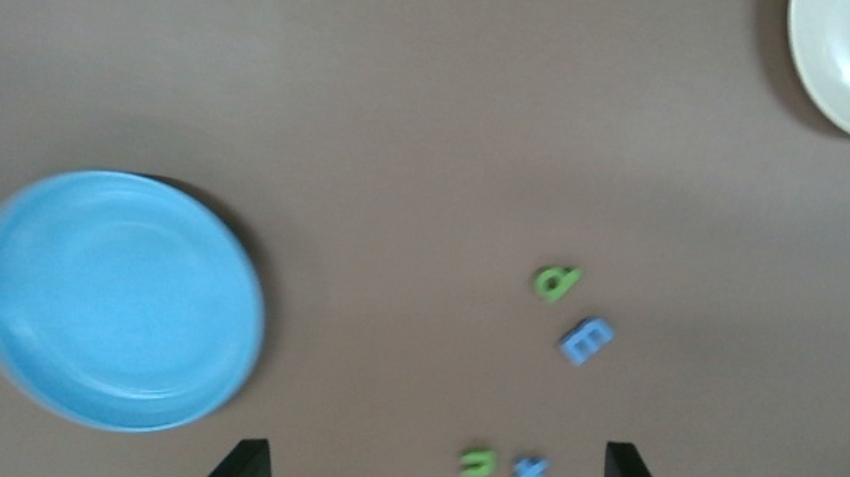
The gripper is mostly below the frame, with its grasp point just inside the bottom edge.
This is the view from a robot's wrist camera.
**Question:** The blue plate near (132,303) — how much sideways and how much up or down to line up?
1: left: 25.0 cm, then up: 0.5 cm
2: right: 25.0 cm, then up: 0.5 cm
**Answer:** 1

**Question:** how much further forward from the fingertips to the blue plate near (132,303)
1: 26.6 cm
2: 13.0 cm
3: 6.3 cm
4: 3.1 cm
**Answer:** 1

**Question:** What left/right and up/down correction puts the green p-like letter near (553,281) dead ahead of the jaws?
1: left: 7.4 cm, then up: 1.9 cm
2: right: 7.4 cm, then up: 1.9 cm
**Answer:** 2

